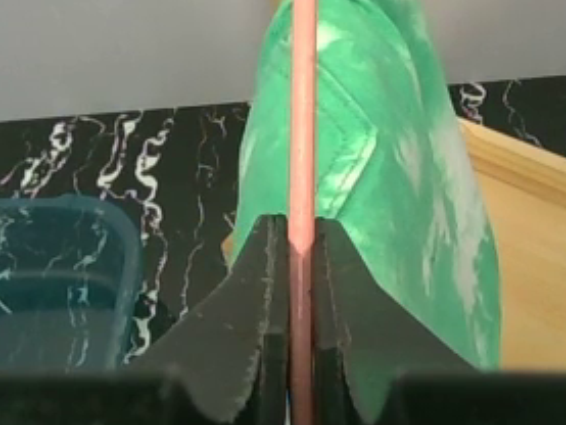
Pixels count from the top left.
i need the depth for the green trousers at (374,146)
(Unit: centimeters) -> 23.9 centimeters
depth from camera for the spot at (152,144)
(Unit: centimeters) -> 86.1 centimeters
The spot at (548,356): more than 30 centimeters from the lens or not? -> Yes
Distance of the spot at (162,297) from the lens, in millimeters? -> 739 millimeters
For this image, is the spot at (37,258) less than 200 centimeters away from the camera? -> Yes
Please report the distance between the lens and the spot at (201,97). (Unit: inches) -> 34.6 inches
